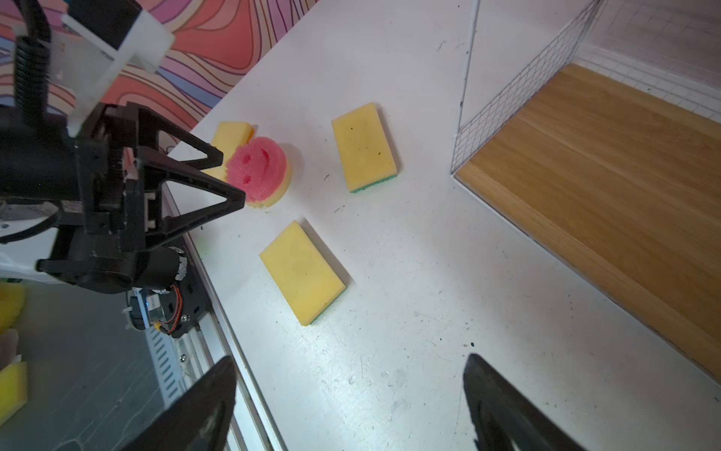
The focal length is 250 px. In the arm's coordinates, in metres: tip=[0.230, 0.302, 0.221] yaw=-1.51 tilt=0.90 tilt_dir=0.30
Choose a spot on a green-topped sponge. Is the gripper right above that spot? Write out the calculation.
Green-topped sponge: pixel (364, 149)
Spot straight below the gripper: (402, 349)
Gap right in the picture ≈ -0.032 m
Gap up in the picture ≈ 0.240 m
Picture right, in the arm's axes = (cos(yaw), sin(yaw)) = (cos(-1.51), sin(-1.51)) = (0.061, -0.998)
Picture up, in the arm's axes = (-sin(yaw), cos(yaw)) = (0.998, 0.061)
Move = gap right × picture right + gap up × picture up = -0.032 × (0.061, -0.998) + 0.240 × (0.998, 0.061) = (0.238, 0.047) m
Goal = tip + move = (0.230, 0.302) + (0.238, 0.047) = (0.468, 0.349) m
Distance to move = √(0.238² + 0.047²) = 0.243 m
Lined up (within 0.02 m)? 0.243 ≥ 0.02, so no
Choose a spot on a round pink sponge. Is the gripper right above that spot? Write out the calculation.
Round pink sponge: pixel (259, 166)
Spot straight below the gripper: (402, 349)
Gap right in the picture ≈ -0.195 m
Gap up in the picture ≈ 0.235 m
Picture right, in the arm's axes = (cos(yaw), sin(yaw)) = (cos(-1.51), sin(-1.51)) = (0.061, -0.998)
Picture up, in the arm's axes = (-sin(yaw), cos(yaw)) = (0.998, 0.061)
Move = gap right × picture right + gap up × picture up = -0.195 × (0.061, -0.998) + 0.235 × (0.998, 0.061) = (0.223, 0.209) m
Goal = tip + move = (0.230, 0.302) + (0.223, 0.209) = (0.453, 0.511) m
Distance to move = √(0.223² + 0.209²) = 0.306 m
Lined up (within 0.02 m)? 0.306 ≥ 0.02, so no
